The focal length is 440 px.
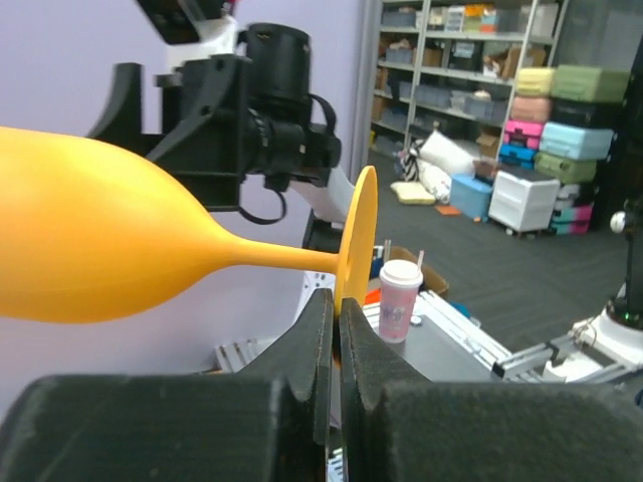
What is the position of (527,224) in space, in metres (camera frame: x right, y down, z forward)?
(1.781, -0.142, 3.663)

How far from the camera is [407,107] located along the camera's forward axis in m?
5.24

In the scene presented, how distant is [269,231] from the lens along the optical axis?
844 mm

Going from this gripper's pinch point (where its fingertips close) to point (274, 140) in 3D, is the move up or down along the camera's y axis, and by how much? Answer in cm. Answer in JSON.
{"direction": "up", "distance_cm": 10.7}

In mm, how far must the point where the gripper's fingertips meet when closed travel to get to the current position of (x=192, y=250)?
58

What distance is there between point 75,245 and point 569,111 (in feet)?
13.94

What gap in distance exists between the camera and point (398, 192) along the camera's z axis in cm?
442.9

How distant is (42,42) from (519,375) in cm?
99.5

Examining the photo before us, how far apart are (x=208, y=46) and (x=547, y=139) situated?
4.12 meters

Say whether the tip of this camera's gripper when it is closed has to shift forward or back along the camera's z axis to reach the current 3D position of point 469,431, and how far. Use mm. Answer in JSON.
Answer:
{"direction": "back", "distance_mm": 118}

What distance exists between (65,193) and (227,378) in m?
0.15

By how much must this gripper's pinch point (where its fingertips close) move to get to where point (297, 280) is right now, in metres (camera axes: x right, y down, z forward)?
(-0.055, 0.066, 0.792)

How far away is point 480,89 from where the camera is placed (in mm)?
4465

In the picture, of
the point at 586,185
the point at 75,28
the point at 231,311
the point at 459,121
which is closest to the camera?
the point at 75,28

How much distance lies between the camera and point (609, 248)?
3600 mm

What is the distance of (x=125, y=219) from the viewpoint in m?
0.16

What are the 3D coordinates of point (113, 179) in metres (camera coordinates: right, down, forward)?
(-0.076, -0.022, 0.160)

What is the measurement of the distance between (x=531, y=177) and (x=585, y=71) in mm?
919

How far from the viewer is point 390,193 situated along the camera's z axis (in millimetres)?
4630

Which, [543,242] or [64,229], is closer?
[64,229]

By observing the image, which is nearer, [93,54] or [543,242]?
[93,54]

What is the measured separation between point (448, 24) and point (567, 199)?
2.28m

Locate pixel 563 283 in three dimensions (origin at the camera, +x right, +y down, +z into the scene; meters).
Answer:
(1.706, 0.302, 2.979)

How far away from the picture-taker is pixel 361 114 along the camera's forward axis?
2.687 ft

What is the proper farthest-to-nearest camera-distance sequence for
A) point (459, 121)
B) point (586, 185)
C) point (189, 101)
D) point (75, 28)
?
point (459, 121) > point (586, 185) > point (75, 28) > point (189, 101)

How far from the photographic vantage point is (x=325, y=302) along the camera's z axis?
0.13 m

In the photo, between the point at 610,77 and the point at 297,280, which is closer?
the point at 297,280
